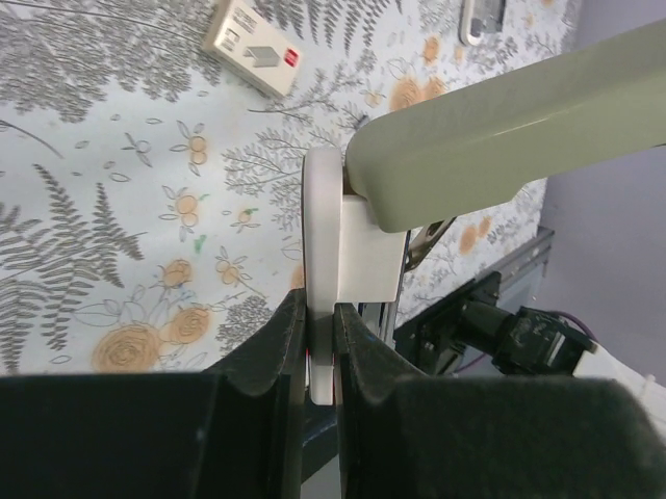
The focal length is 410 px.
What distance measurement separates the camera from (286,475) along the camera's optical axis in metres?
0.077

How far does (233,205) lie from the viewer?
0.881 feet

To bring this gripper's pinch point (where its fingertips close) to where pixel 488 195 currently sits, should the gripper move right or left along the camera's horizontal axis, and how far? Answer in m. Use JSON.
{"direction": "right", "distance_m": 0.040}

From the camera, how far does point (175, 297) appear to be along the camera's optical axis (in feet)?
0.851

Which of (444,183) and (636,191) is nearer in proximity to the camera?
(444,183)

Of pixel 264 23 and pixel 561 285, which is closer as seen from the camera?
pixel 264 23

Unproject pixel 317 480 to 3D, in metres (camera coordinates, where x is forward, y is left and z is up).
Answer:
(0.443, 0.008, -0.249)

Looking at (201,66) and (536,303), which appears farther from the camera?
(536,303)

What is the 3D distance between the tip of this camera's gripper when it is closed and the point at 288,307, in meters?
0.027

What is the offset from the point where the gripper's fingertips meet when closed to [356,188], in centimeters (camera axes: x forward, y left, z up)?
(-4.8, -0.9, 3.4)

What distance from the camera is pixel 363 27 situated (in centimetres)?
29.7

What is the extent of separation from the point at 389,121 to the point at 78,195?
6.92 inches

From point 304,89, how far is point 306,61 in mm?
18

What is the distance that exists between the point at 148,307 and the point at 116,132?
10.3cm

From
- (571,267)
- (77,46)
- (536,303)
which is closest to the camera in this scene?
(77,46)

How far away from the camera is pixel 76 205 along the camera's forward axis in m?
0.206

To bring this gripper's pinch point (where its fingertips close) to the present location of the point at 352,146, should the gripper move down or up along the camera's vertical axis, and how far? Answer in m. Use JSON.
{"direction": "up", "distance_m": 0.045}

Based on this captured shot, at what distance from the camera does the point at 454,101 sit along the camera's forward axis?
9.5cm

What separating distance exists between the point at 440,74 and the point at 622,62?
12.62 inches

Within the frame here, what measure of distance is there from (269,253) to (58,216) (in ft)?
0.446

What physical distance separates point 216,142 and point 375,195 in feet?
0.579

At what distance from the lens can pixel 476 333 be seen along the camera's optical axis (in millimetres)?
522

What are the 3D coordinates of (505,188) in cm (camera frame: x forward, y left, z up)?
(9.4, -4.2, 1.5)

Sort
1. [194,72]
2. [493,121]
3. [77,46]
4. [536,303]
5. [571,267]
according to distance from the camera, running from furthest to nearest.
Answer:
[536,303]
[571,267]
[194,72]
[77,46]
[493,121]

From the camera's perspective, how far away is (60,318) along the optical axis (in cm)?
21.6

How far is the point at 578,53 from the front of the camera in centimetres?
9.0

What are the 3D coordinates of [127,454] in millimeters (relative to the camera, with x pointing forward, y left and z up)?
(30, 15, -15)
